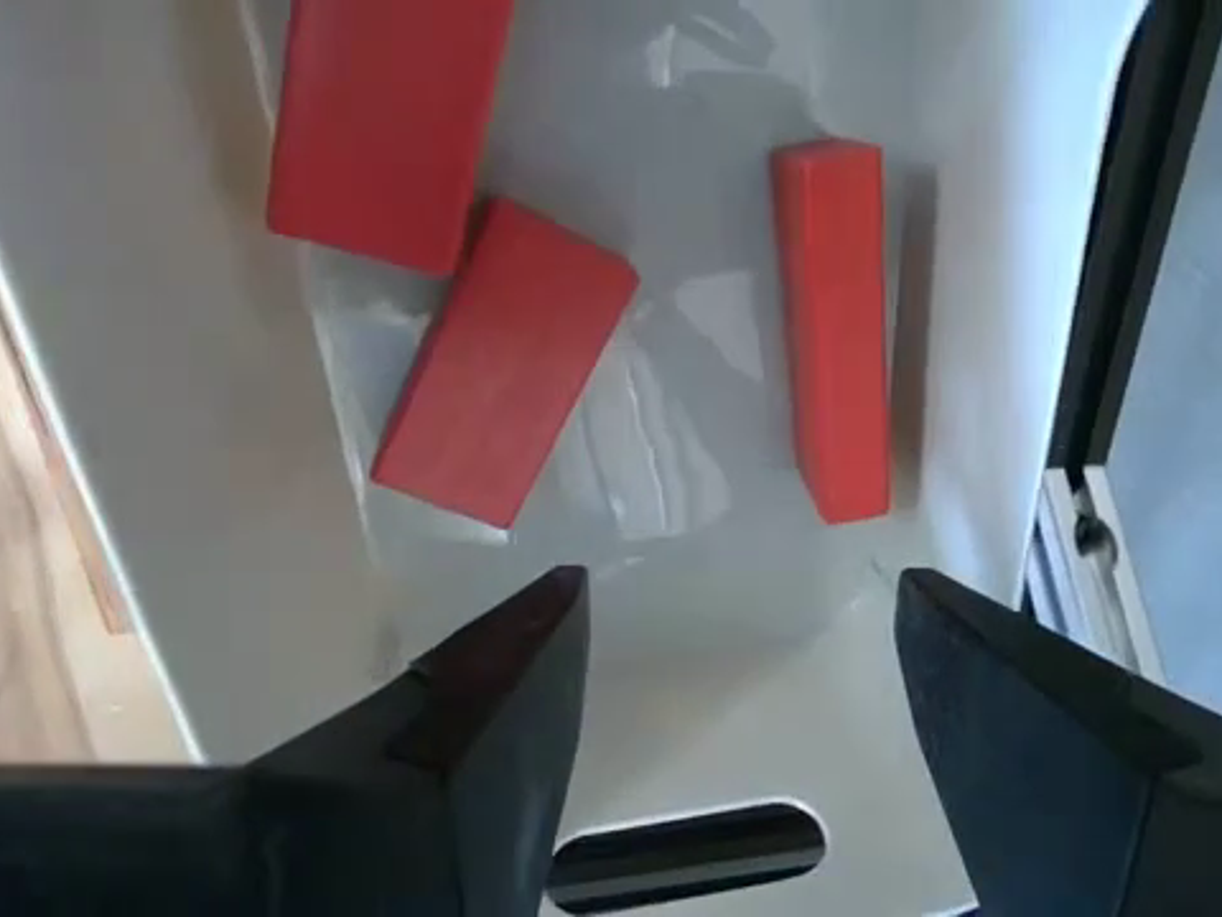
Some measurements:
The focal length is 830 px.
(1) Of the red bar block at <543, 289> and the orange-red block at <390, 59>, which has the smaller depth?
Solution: the orange-red block
